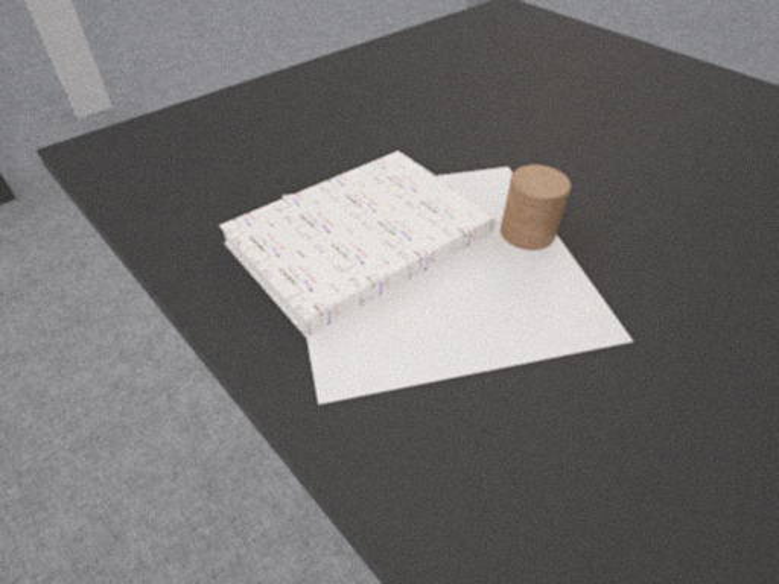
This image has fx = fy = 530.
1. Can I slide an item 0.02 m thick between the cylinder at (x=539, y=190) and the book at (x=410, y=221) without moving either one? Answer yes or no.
no
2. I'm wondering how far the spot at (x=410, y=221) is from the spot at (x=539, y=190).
0.13 m
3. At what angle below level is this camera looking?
46°
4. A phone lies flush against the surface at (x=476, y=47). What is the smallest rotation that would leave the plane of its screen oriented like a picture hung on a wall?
90°
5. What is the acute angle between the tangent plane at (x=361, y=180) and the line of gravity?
90°
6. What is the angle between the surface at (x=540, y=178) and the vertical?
90°
